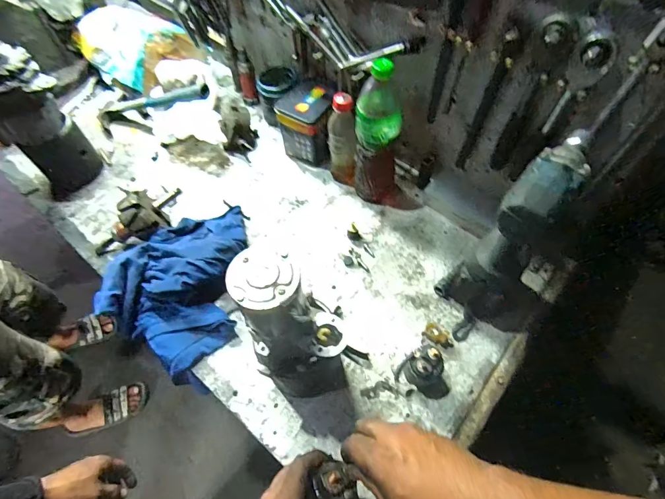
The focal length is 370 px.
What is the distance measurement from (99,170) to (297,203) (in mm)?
463

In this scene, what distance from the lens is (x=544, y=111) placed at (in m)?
0.52

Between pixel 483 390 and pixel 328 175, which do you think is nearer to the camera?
pixel 483 390

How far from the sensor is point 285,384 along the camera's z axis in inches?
22.57

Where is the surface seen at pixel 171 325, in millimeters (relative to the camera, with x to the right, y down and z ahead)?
(-270, 126, 626)

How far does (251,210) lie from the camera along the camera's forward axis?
763 millimetres

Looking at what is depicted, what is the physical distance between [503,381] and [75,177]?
0.91 m

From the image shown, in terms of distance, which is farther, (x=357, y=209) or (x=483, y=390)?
(x=357, y=209)

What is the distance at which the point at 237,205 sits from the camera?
2.518ft

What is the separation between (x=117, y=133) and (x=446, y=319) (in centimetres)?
86.9

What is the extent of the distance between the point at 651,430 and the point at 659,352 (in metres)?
0.27

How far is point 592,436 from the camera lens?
142.9 cm

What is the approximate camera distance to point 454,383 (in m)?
0.58

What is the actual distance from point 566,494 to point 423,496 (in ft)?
0.39

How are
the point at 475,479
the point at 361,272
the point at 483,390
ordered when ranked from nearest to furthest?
the point at 475,479 → the point at 483,390 → the point at 361,272

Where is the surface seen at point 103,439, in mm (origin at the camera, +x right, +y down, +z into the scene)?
(-813, 677, 1331)

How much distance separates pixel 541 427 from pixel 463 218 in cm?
135.0

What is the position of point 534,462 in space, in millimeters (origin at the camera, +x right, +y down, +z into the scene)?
(851, 898, 1579)

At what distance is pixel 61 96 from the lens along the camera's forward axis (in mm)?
959

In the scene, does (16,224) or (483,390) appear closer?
(483,390)

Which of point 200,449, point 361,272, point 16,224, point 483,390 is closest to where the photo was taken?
point 483,390

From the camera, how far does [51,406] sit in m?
1.03

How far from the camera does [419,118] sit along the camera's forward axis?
0.69 m
